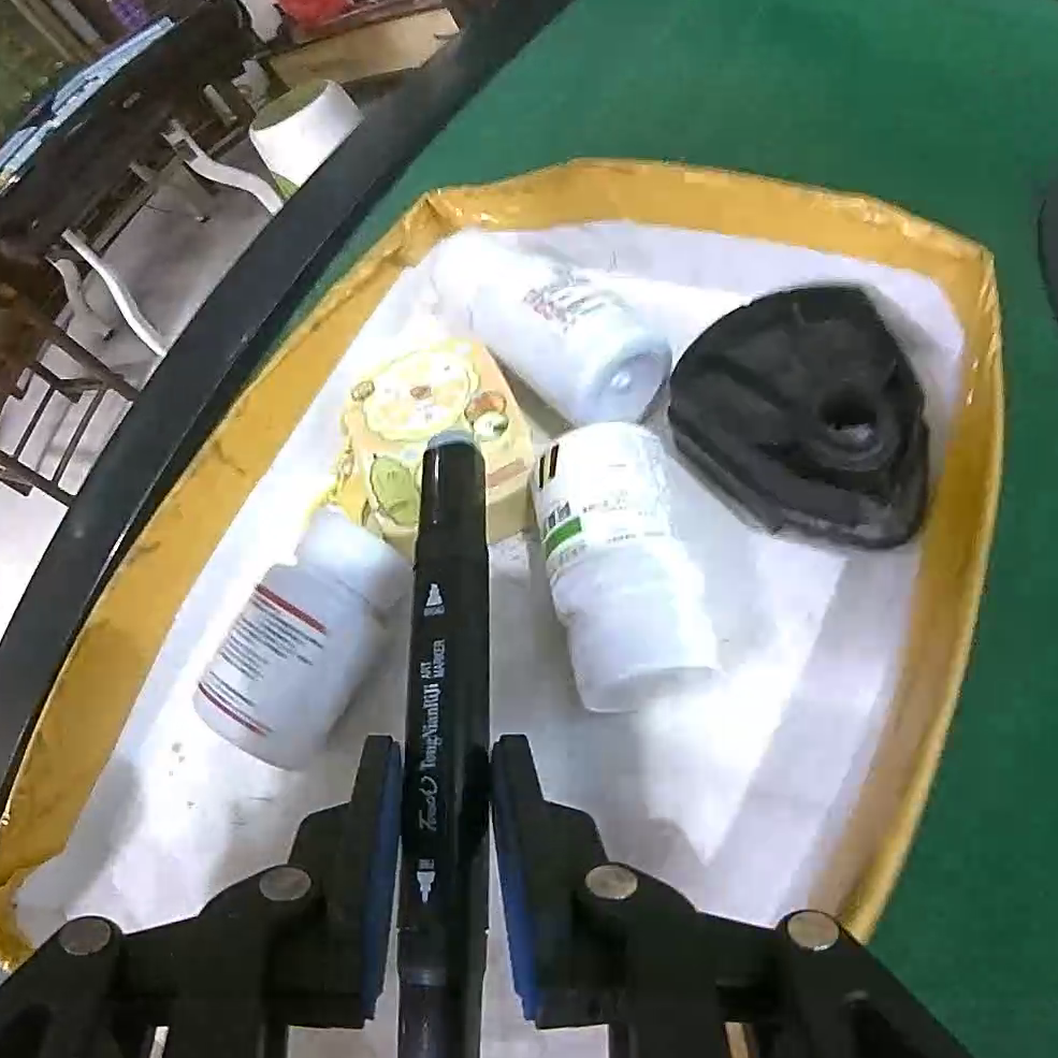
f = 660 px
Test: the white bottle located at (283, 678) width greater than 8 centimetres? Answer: no
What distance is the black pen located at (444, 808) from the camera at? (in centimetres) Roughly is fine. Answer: 11
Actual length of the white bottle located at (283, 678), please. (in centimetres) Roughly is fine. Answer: 6
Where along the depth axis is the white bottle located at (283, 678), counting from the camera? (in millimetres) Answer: 148
